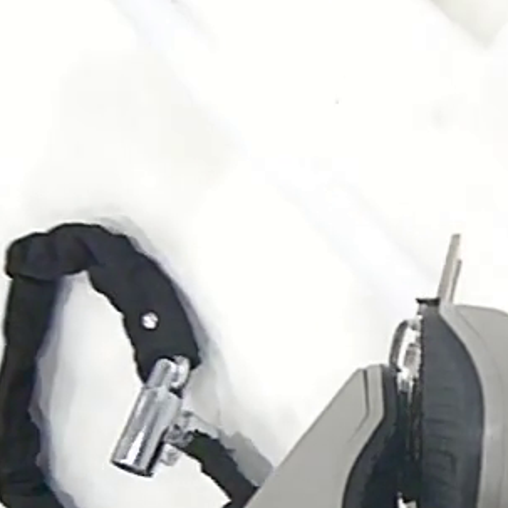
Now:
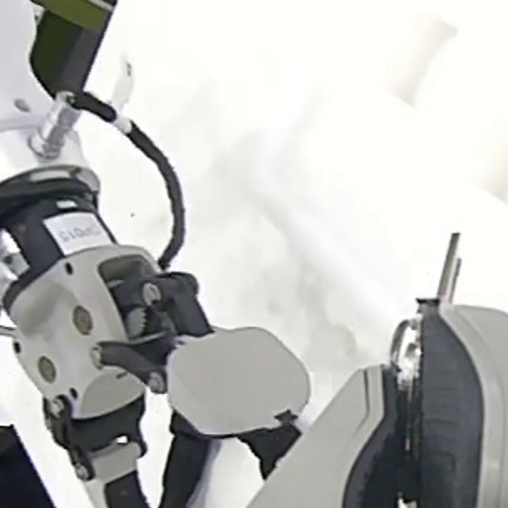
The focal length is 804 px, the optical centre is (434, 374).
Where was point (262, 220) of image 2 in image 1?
out of view
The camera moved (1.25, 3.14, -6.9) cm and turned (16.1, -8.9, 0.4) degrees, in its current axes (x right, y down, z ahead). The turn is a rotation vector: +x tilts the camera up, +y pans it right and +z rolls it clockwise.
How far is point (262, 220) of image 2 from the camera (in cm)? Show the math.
Match in image 1: out of view, so can't triangulate
Estimated depth ≈ 50.1 cm
